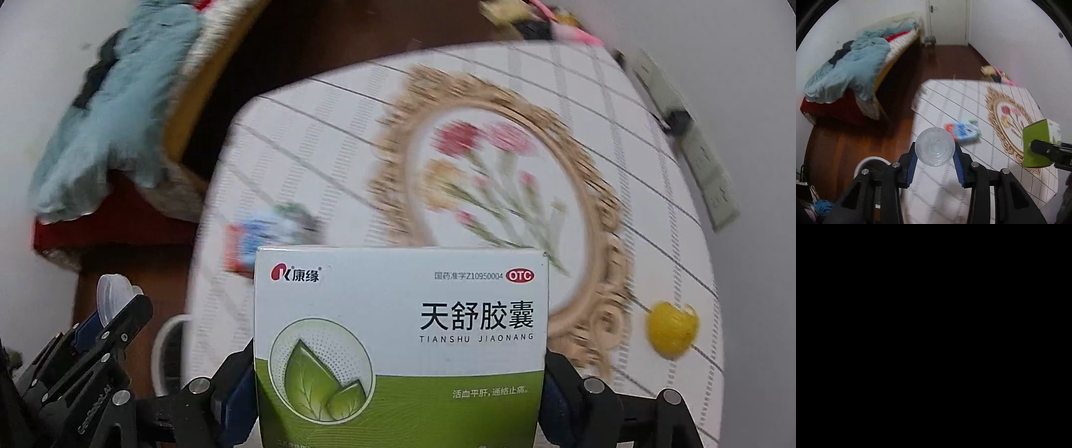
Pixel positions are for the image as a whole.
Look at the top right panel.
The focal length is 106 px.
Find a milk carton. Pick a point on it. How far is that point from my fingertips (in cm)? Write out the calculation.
Where the fingertips would meet: pixel (934, 144), depth ≈ 13.1 cm
Milk carton: pixel (962, 131), depth ≈ 25.6 cm
Forward = object depth − fingertip depth = 25.6 − 13.1 = 12.5 cm
Right of the fingertips ≈ 6.9 cm
Down from the fingertips ≈ 0.3 cm
Total distance = √(forward² + right² + down²) = √(12.5² + 6.9² + 0.3²) = 14.3 cm
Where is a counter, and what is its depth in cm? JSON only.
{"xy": [951, 189], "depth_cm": 20.2}
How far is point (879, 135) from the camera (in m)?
0.770
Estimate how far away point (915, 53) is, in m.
1.737
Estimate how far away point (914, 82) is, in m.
1.150
